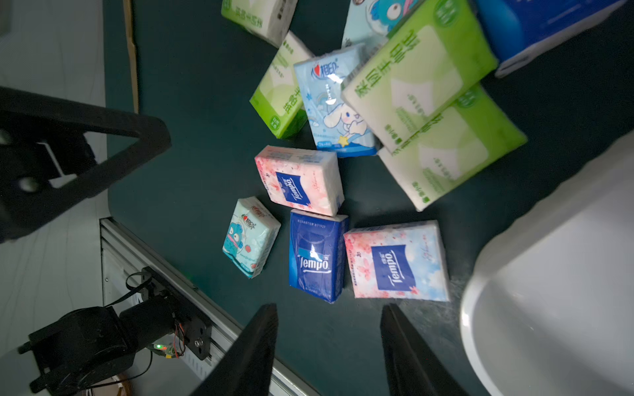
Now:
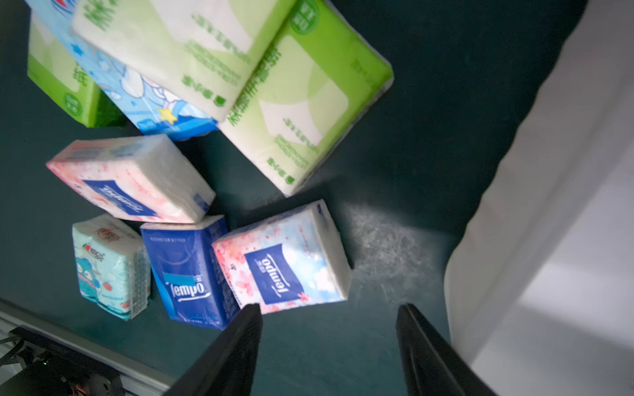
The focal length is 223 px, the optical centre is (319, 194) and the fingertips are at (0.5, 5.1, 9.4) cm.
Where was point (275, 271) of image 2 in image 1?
[394, 264]
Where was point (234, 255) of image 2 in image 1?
[362, 245]
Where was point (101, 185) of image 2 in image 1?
[287, 177]
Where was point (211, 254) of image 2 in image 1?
[339, 242]
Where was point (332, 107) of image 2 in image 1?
[475, 156]
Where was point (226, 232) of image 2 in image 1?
[349, 228]
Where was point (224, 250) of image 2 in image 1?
[354, 240]
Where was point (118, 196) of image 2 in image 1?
[292, 186]
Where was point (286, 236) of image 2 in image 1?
[410, 240]
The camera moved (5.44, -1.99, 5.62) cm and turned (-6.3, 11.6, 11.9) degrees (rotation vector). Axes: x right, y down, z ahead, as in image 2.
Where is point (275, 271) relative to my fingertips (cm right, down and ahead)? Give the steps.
Match in image 1: (394, 264)
Lens distortion: small
Corrected for the turn = (394, 264) rotated by (6.3, -11.6, -11.9) degrees = (355, 224)
Shift in x = 355 − 275 = 80 px
Pixels from centre = 355 − 319 = 36 px
Depth = (focal length × move right − pixels from centre × move ahead) ÷ shift = (223 × 5.44 − 36 × 5.62) ÷ 80 = (1213.12 − 202.32) ÷ 80 = 1010.8 ÷ 80 = 12.6 cm
Right of the camera ≈ -2.5 cm
Down from the camera ≈ 4.1 cm
From the fingertips = (right, down, depth) − fingertips = (-2.5, 4.1, 12.6) − (0.5, 5.1, 9.4) = (-3.0, -1.0, 3.2) cm
Between the fingers? no
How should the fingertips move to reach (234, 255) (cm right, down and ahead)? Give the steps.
Match in image 1: (362, 245)
Lens distortion: small
Corrected for the turn = (362, 245) rotated by (6.3, -11.6, -11.9) degrees = (323, 214)
Shift in x = 323 − 234 = 89 px
Pixels from centre = 323 − 319 = 4 px
Depth = (focal length × move right − pixels from centre × move ahead) ÷ shift = (223 × 5.44 − 4 × 5.62) ÷ 89 = (1213.12 − 22.48) ÷ 89 = 1190.64 ÷ 89 = 13.4 cm
Right of the camera ≈ -5.2 cm
Down from the camera ≈ 3.4 cm
From the fingertips = (right, down, depth) − fingertips = (-5.2, 3.4, 13.4) − (0.5, 5.1, 9.4) = (-5.7, -1.7, 4.0) cm
Between the fingers? no
